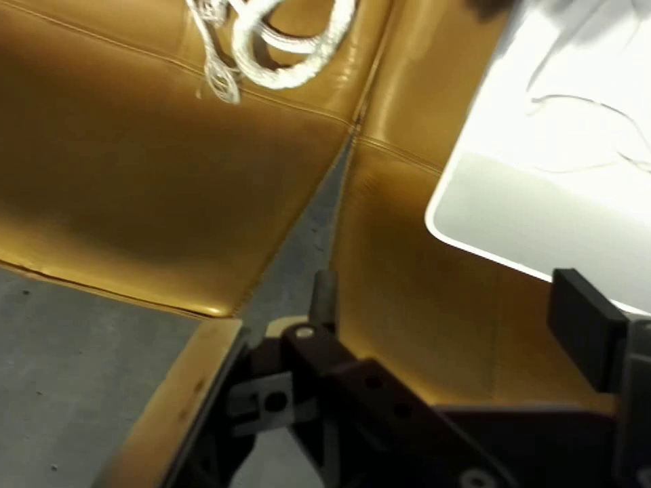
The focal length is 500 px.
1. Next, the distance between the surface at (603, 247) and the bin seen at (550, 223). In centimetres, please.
approx. 5.7 cm
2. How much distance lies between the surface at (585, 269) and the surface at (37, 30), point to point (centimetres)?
approx. 61.3 cm
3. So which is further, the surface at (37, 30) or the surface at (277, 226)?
the surface at (37, 30)
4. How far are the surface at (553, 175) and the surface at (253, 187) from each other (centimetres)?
approx. 32.4 cm
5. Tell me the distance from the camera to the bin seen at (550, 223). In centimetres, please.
approx. 49.5 cm
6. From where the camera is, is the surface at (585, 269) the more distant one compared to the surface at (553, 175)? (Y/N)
N
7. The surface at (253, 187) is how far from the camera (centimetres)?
approx. 48.2 cm
